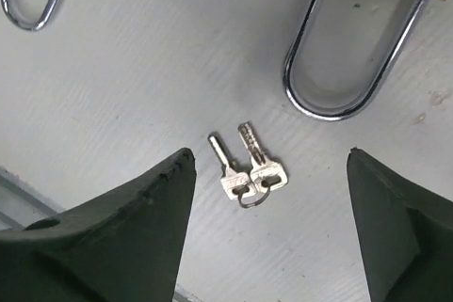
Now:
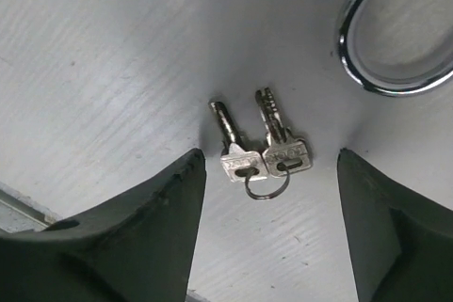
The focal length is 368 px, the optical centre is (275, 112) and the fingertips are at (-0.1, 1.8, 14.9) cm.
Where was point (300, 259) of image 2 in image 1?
[297, 270]
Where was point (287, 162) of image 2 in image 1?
[269, 180]
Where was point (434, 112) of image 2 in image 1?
[370, 132]
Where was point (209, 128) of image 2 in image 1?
[210, 157]
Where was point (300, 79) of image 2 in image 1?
[268, 115]
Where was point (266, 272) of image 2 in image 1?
[271, 285]
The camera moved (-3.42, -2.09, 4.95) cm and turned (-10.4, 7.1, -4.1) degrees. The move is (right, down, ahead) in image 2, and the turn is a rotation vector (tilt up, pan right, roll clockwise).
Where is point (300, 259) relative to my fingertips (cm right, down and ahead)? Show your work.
Same point in image 1: (297, 270)
Lens distortion: small
With the camera's turn undone = (297, 270) rotated by (10.4, -7.1, 4.1) degrees = (243, 196)
Shift in y = 196 - 259 = -63 px
Pixels from centre = 196 - 112 = 84 px
Depth = (focal length * move down - pixels from centre * move ahead) / shift = (368 * (-2.09) - 84 * 4.95) / (-63) = (-769.12 - 415.8) / (-63) = -1184.92 / (-63) = 18.8 cm
Right of the camera = (x - centre x) * depth / focal length = (300 - 275) * 18.8 / 368 = 1.3 cm
Down from the camera = (y - centre y) * depth / focal length = (259 - 112) * 18.8 / 368 = 7.5 cm
Offset = (right, down, depth) - fingertips = (1.3, 7.5, 18.8) - (-0.1, 1.8, 14.9) = (1.4, 5.7, 3.9) cm
If I closed now, would that point be between the fingertips? no
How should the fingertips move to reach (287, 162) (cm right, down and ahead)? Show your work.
Same point in image 1: (269, 180)
Lens distortion: small
With the camera's turn undone = (269, 180) rotated by (10.4, -7.1, 4.1) degrees = (221, 111)
Shift in x = 221 - 287 = -66 px
Pixels from centre = 221 - 275 = -54 px
Depth = (focal length * move right - pixels from centre * move ahead) / shift = (368 * (-3.42) - (-54) * 4.95) / (-66) = (-1258.56 - (-267.3)) / (-66) = -991.26 / (-66) = 15.0 cm
Right of the camera = (x - centre x) * depth / focal length = (287 - 275) * 15.0 / 368 = 0.5 cm
Down from the camera = (y - centre y) * depth / focal length = (162 - 112) * 15.0 / 368 = 2.0 cm
Offset = (right, down, depth) - fingertips = (0.5, 2.0, 15.0) - (-0.1, 1.8, 14.9) = (0.6, 0.2, 0.1) cm
If I closed now, would that point be between the fingertips? yes
